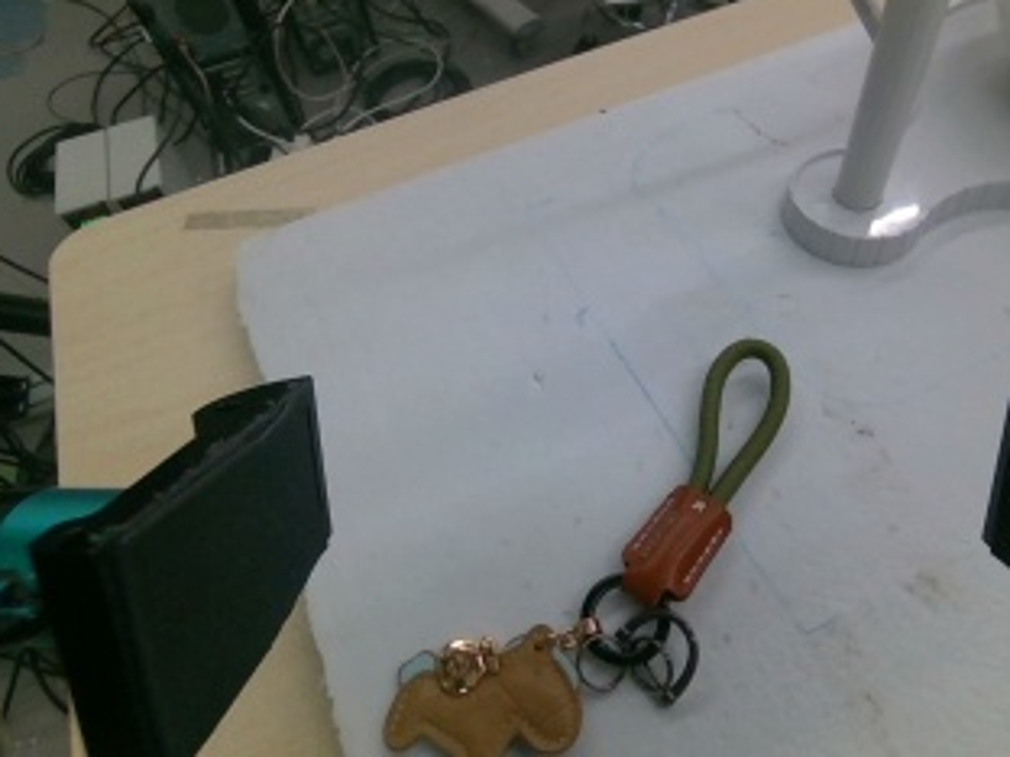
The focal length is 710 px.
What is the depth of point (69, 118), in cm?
154.4
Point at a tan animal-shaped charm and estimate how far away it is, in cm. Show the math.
Pixel: (493, 700)
Edges: (397, 697), (575, 687)
Apparent size = sqrt((575 - 397)^2 + (697 - 687)^2) = 178 px
Actual size: about 5.3 cm
Depth = focal length * actual size / apparent size = 710 * 5.3 / 178 = 21.1 cm
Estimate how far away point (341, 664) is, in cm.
21.8
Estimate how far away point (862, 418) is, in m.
0.254
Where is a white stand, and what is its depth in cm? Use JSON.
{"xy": [992, 150], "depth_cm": 30.9}
